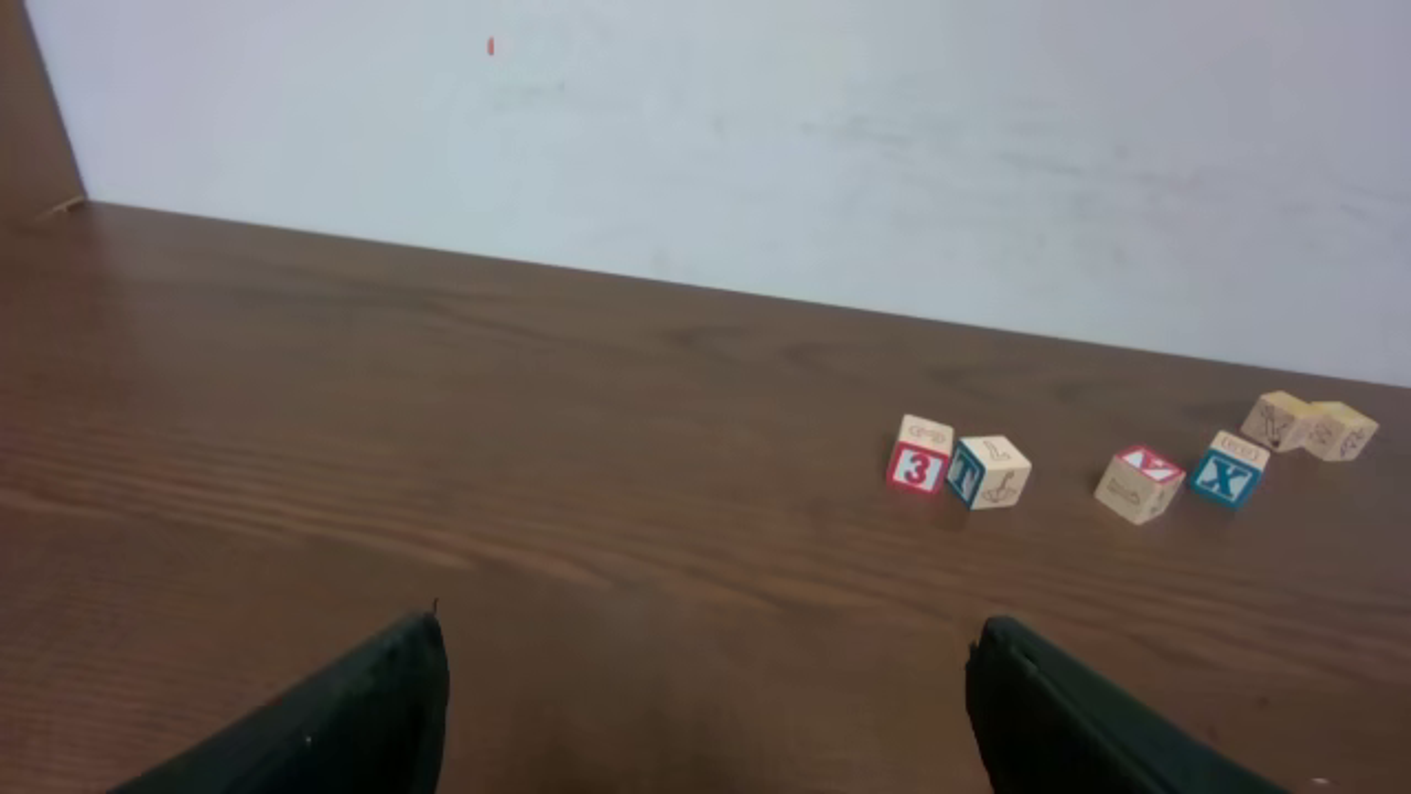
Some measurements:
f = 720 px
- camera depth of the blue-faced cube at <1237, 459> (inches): 16.4
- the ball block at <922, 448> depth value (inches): 15.4
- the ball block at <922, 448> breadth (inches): 1.2
